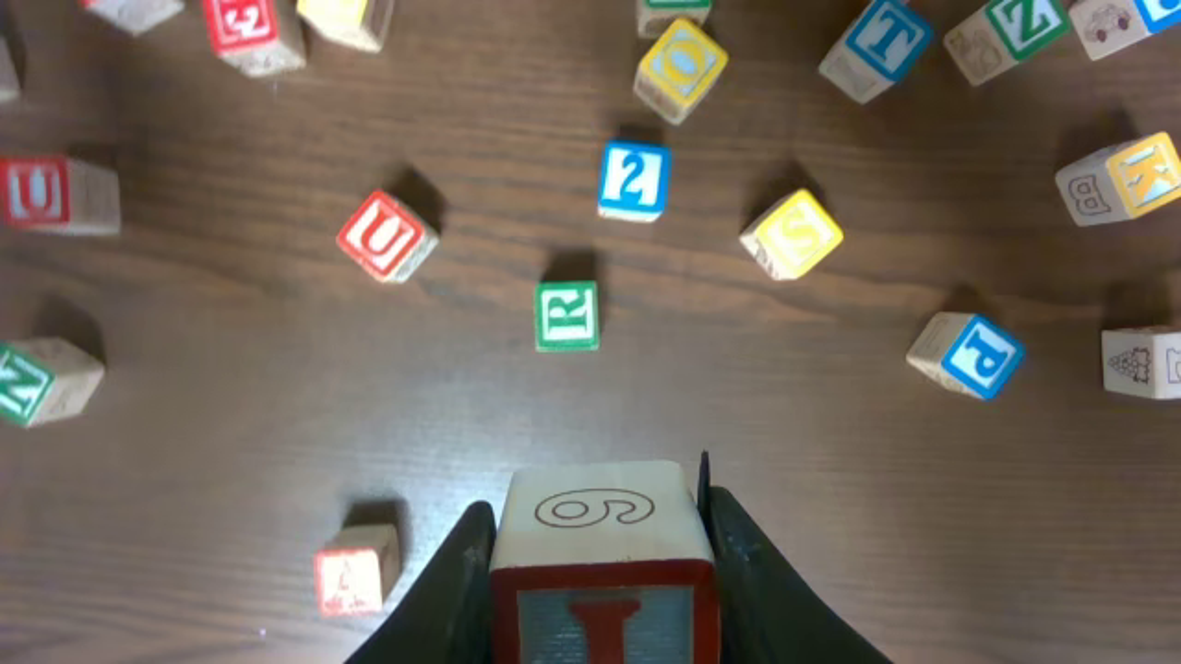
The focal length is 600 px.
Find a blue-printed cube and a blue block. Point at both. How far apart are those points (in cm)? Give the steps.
Blue-printed cube: at (637, 163), depth ~ 26.7 cm
Blue block: at (982, 360), depth ~ 27.1 cm
Offset across the image ~ 18.1 cm
Depth offset = 27.1 - 26.7 = 0.4 cm
Total distance = sqrt(offset across the image**2 + depth offset**2) = sqrt(18.1**2 + 0.4**2) = 18.1 cm
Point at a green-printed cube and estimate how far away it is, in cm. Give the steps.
Location: (563, 301)
Edge pixels: (567, 283), (567, 351)
Apparent size = 351 - 283 = 68 px
Actual size ~ 3.1 cm
Depth = focal length * actual size / apparent size = 600 * 3.1 / 68 = 27.4 cm
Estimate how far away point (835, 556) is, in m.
0.308
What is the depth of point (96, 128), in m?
0.296
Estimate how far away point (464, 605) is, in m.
0.068
